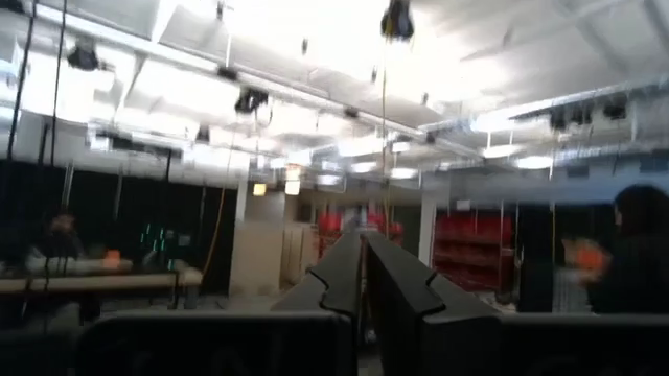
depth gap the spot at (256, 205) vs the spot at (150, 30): 2.14 metres.
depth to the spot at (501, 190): 4.92 metres.
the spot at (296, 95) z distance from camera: 3.59 metres.
